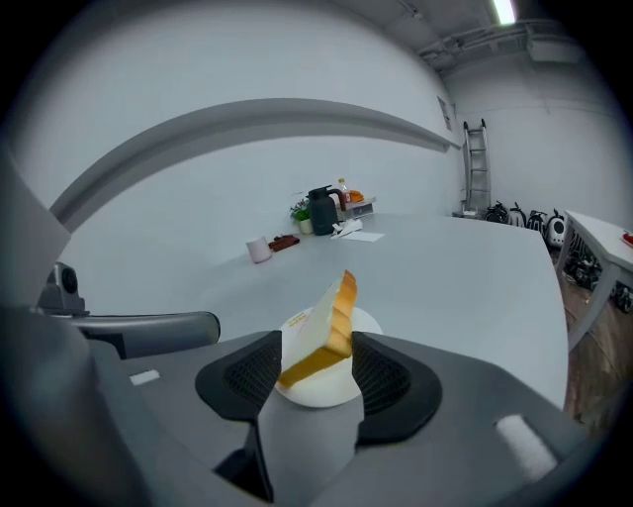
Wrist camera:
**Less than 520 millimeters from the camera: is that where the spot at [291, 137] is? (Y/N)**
N

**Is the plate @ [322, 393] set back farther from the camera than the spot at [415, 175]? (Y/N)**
N

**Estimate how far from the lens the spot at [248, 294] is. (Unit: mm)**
That's 356 millimeters.

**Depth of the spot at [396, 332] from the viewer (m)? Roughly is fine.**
It's about 0.17 meters away.

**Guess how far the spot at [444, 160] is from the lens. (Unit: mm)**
I'd say 1593 millimeters.

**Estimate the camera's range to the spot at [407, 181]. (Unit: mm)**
1242 millimeters or so.

